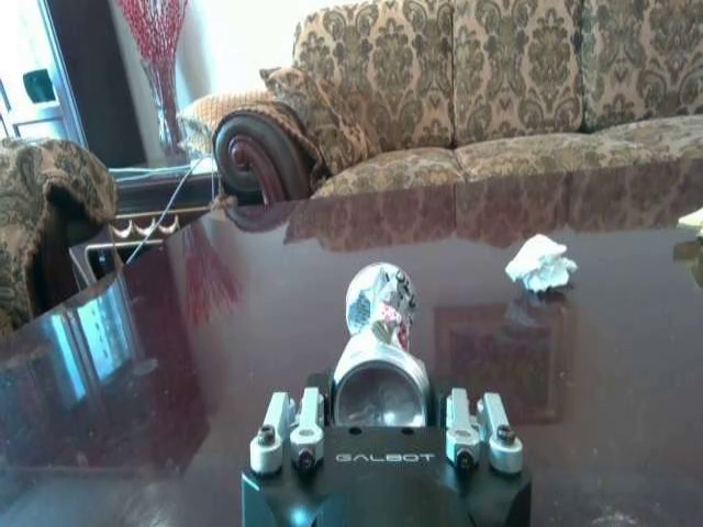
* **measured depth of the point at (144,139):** 2333 mm.
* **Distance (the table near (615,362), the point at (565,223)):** 288 mm.
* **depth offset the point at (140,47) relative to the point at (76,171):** 1081 mm.
